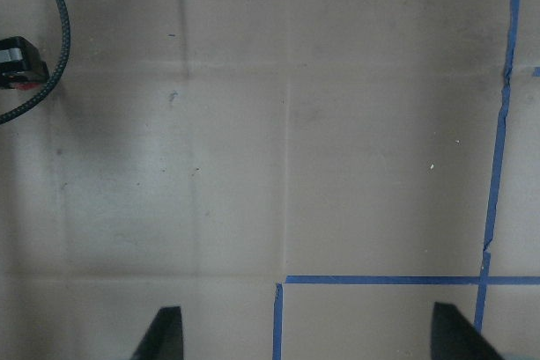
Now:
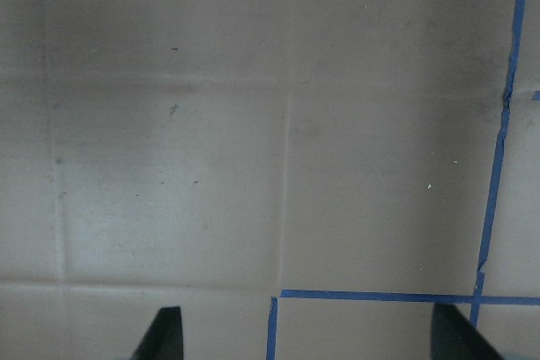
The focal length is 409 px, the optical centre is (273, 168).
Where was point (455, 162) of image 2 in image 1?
[457, 141]
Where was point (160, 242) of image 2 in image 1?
[163, 231]
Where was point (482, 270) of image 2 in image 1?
[488, 250]
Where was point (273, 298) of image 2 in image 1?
[278, 285]
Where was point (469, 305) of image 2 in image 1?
[476, 286]
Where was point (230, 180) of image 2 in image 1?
[231, 166]
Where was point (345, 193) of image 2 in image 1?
[347, 176]
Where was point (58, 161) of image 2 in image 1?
[58, 152]
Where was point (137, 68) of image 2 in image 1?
[135, 55]
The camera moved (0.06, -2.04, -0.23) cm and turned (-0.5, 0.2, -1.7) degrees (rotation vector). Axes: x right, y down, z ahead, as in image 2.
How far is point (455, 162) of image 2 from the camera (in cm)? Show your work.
Same point in image 1: (457, 141)
Lens distortion: small
With the camera's turn undone = (457, 141) rotated by (0.5, -0.2, 1.7) degrees = (456, 143)
Parallax in y = 143 - 162 = -19 px
Pixels from centre = 143 - 168 = -25 px
Depth = (focal length * move down - pixels from centre * move ahead) / parallax = (409 * (-2.04) - (-25) * (-0.23)) / (-19) = (-834.36 - 5.75) / (-19) = -840.11 / (-19) = 44.2 cm
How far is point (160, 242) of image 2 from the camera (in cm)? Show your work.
Same point in image 1: (163, 231)
Lens distortion: small
With the camera's turn undone = (163, 231) rotated by (0.5, -0.2, 1.7) degrees = (160, 224)
Parallax in y = 224 - 242 = -18 px
Pixels from centre = 224 - 168 = 56 px
Depth = (focal length * move down - pixels from centre * move ahead) / parallax = (409 * (-2.04) - 56 * (-0.23)) / (-18) = (-834.36 - (-12.88)) / (-18) = -821.48 / (-18) = 45.6 cm
